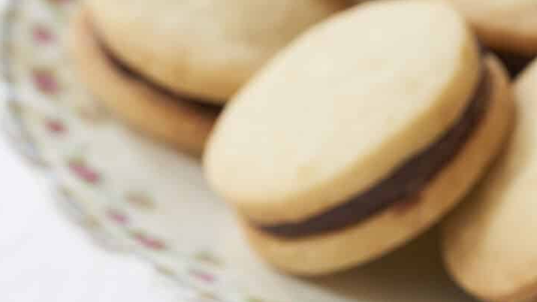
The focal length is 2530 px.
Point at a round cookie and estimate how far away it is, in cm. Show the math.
Pixel: (360, 134)
Endpoints: (242, 216), (477, 50)
Span in the image = √((477 - 242)² + (216 - 50)²) = 288 px
Real span ≈ 5.7 cm
Distance from the camera = focal length × real span / span in the image = 2530 × 5.7 / 288 = 50.1 cm
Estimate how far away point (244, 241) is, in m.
0.532
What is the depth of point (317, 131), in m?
0.507
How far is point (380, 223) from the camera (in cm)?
50.1
